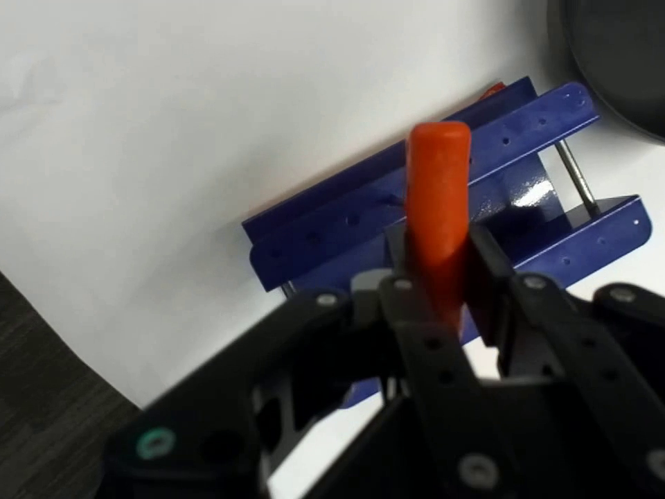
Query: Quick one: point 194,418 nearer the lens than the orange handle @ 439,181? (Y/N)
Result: Y
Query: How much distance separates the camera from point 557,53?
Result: approximately 32 cm
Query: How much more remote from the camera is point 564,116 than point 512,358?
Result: approximately 14 cm
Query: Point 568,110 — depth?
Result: approximately 26 cm
